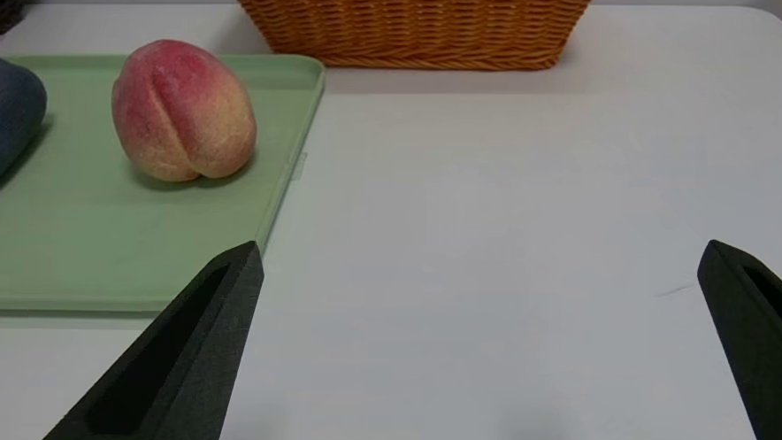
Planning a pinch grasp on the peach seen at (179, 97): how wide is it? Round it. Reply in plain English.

7 cm or so.

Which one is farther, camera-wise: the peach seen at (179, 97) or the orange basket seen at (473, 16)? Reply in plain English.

the orange basket

